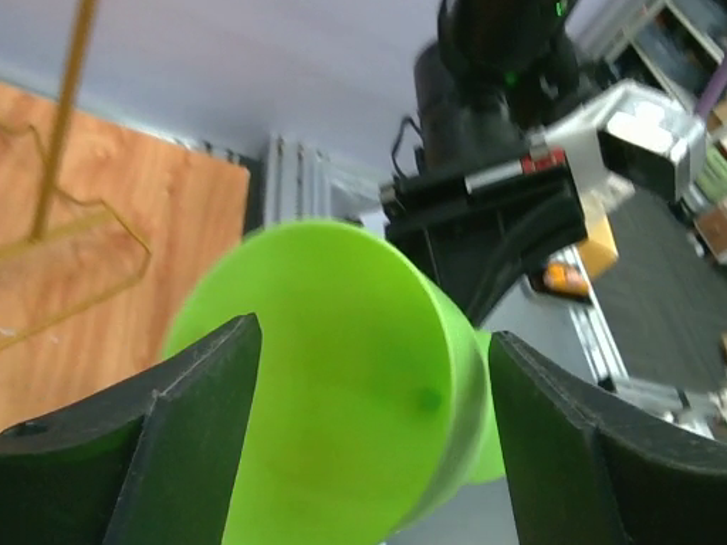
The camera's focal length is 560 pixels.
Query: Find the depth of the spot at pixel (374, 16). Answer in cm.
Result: 65.1
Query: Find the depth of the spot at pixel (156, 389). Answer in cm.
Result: 9.3
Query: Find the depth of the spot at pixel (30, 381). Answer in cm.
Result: 43.7
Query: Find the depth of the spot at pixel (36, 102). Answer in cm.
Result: 60.6
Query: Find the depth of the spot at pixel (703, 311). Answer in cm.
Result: 305.3
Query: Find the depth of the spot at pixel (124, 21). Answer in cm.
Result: 63.8
